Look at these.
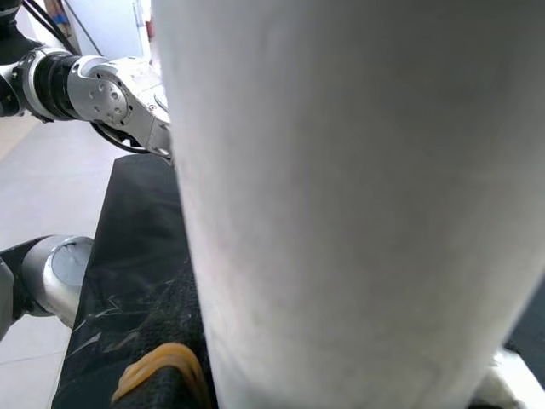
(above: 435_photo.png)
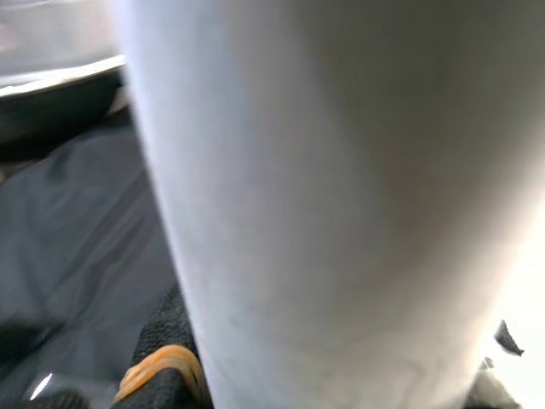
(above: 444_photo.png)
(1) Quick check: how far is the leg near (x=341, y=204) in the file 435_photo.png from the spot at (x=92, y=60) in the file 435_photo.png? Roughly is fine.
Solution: approximately 31 centimeters
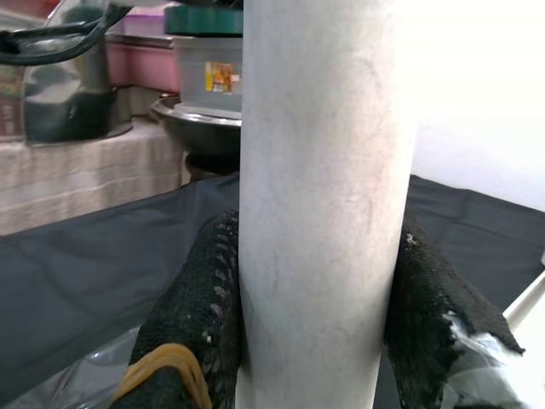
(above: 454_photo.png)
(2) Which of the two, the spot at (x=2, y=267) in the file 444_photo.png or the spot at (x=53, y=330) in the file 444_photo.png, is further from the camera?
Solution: the spot at (x=2, y=267) in the file 444_photo.png
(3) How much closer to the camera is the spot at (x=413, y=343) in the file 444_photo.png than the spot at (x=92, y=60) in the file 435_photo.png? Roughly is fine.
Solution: 22 centimeters
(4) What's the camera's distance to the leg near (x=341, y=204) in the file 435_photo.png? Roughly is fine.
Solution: approximately 5 centimeters
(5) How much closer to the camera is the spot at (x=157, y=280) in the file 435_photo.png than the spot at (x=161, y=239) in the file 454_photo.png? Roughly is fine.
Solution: 11 centimeters
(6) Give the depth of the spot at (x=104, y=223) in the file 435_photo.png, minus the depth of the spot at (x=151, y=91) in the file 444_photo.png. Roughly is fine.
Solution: 27 centimeters
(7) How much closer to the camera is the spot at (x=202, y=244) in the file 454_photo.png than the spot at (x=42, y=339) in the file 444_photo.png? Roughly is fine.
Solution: 13 centimeters
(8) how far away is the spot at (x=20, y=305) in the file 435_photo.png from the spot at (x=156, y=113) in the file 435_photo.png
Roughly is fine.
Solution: approximately 28 centimeters
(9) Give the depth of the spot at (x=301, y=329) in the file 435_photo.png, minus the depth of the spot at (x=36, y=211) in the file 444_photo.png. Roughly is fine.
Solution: -25 centimeters
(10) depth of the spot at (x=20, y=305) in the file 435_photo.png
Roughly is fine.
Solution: approximately 38 centimeters
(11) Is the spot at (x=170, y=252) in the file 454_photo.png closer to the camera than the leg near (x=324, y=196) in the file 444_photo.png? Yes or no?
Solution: no
